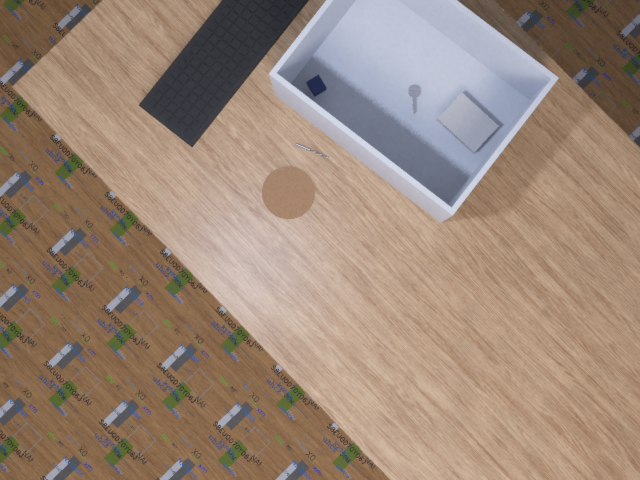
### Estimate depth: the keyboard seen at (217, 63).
2.14 m.

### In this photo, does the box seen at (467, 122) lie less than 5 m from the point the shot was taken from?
Yes.

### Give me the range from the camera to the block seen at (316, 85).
2.12 m.

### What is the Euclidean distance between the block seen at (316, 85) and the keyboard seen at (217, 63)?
0.20 m.

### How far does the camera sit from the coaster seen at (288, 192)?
2.14 m.

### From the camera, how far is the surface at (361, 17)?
2.16 m.

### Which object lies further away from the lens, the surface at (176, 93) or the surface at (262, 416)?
The surface at (262, 416).

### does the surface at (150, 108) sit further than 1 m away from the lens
Yes.

